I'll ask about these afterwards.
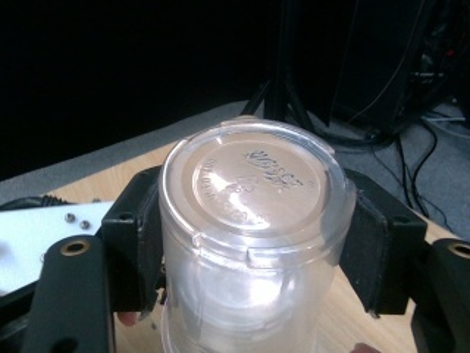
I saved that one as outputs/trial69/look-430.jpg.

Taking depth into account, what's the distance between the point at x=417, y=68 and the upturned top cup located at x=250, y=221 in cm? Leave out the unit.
169.6

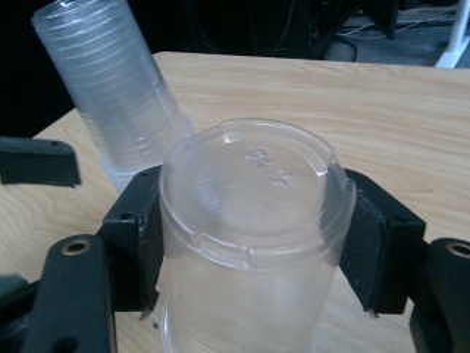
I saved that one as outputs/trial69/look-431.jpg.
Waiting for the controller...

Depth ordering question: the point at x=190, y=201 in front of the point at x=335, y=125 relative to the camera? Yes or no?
yes

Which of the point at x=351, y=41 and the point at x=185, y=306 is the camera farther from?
point at x=351, y=41

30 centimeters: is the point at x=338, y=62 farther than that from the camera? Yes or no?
yes

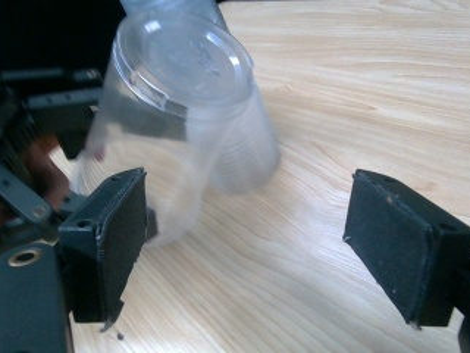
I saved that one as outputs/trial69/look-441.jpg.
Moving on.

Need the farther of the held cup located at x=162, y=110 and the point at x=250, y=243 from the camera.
point at x=250, y=243

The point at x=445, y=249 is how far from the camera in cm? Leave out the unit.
7.1

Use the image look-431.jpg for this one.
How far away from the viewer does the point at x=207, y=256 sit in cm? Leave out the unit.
7.8

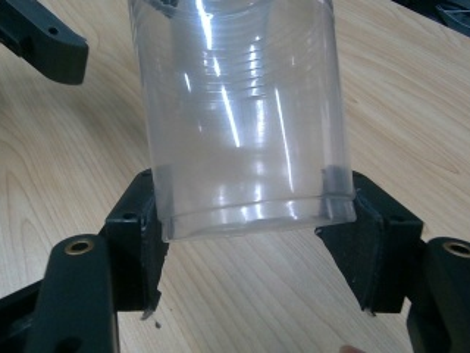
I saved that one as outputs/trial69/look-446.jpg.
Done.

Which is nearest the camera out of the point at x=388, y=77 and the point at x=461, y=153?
point at x=461, y=153

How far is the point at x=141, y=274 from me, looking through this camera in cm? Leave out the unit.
7.2

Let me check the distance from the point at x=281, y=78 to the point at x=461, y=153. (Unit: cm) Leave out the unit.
25.7

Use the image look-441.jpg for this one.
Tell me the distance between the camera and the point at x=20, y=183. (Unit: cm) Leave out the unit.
13.6

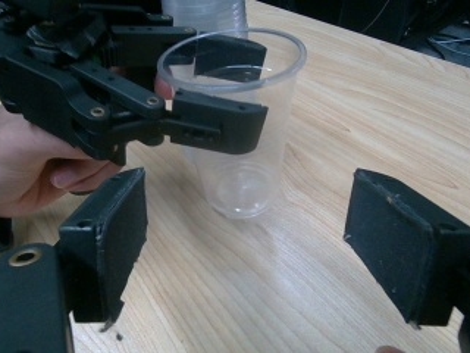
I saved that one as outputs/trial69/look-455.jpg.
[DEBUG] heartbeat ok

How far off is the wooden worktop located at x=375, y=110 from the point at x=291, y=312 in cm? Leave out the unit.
23.1

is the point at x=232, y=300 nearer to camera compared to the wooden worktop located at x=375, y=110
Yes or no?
yes

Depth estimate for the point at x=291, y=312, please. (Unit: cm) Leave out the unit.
19.4

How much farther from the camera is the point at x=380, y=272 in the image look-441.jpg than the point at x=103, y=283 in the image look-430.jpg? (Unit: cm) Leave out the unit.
3.3

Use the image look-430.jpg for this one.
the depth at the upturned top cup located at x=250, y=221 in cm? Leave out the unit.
7.9

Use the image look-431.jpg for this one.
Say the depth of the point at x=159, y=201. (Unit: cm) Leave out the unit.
8.7

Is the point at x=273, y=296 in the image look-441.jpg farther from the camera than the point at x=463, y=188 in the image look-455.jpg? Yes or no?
no

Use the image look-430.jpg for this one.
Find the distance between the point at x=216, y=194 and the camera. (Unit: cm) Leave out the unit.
8.4

